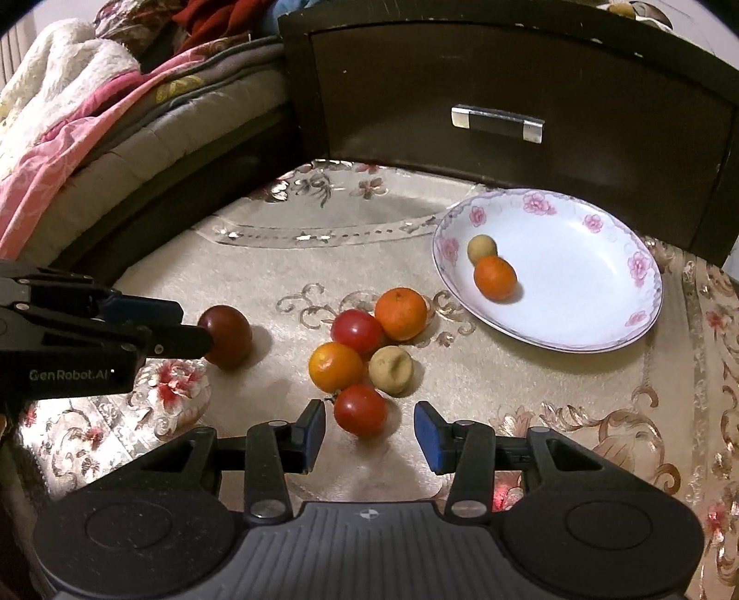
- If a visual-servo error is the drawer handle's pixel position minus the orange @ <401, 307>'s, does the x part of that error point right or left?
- Right.
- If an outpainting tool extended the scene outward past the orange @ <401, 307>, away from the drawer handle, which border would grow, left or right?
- Left.
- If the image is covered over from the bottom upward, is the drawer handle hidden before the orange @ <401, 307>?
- No.
